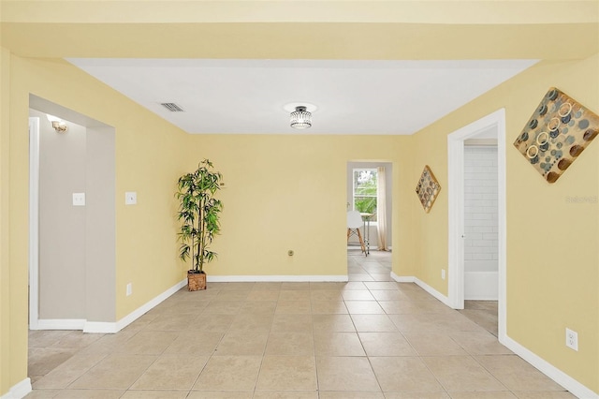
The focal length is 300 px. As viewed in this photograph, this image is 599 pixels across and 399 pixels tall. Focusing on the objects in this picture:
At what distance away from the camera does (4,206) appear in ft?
6.04

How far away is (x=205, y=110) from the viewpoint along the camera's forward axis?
3592mm

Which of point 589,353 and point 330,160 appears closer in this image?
point 589,353

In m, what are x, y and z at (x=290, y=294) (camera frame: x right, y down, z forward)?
(-0.12, 1.33, 4.17)

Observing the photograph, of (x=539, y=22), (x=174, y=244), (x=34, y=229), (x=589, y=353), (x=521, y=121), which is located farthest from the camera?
(x=174, y=244)

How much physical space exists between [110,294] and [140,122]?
1.89 m

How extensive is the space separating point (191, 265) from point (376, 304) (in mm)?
2906

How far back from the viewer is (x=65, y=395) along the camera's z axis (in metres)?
2.00

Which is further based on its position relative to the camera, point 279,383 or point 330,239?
point 330,239

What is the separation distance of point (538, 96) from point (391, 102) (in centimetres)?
130

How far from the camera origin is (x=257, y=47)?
1.75 m

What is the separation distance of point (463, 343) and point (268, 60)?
2991 millimetres

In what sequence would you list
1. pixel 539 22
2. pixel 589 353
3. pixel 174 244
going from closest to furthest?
pixel 539 22 → pixel 589 353 → pixel 174 244

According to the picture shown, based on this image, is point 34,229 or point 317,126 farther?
point 317,126

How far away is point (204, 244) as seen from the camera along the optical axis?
4.58 metres

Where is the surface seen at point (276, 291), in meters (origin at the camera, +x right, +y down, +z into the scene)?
(-0.33, 1.33, 4.30)

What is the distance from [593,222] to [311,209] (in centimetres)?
344

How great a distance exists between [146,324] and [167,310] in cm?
41

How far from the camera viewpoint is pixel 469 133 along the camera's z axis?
3277 millimetres

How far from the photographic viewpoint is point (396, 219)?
16.1 feet

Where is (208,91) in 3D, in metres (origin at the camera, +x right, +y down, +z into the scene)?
(-0.91, -1.08, 2.96)

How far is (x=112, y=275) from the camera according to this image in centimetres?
295

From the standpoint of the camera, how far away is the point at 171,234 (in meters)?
4.21
